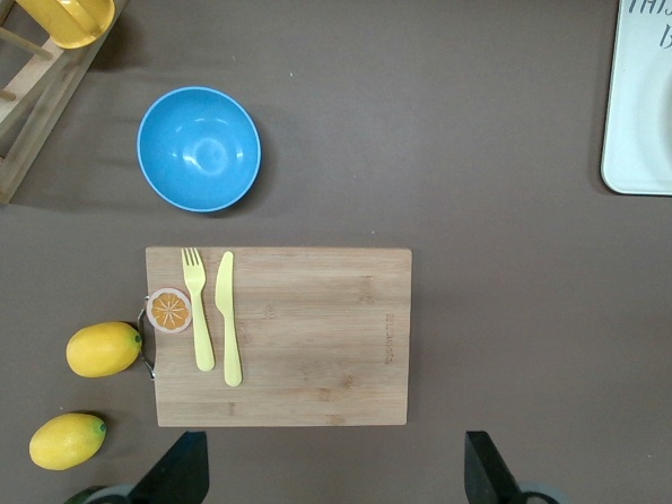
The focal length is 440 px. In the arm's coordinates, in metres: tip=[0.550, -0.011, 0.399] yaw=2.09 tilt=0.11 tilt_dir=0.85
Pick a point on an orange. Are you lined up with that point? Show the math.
Orange: at (169, 305)
Going straight down, the gripper lands at: (345, 266)
Gap right in the image ≈ -0.221 m
Gap up in the image ≈ -0.043 m
Image right, in the arm's axes = (cos(yaw), sin(yaw)) = (cos(2.09), sin(2.09)) = (-0.496, 0.868)
Image up, in the arm's axes = (-sin(yaw), cos(yaw)) = (-0.868, -0.496)
Move = gap right × image right + gap up × image up = -0.221 × (-0.496, 0.868) + (-0.043) × (-0.868, -0.496) = (0.147, -0.170) m
Goal = tip + move = (0.550, -0.011) + (0.147, -0.170) = (0.697, -0.181) m
Length of the move = √(0.147² + (-0.170)²) = 0.225 m
Lined up (within 0.02 m)? 0.225 ≥ 0.02, so no
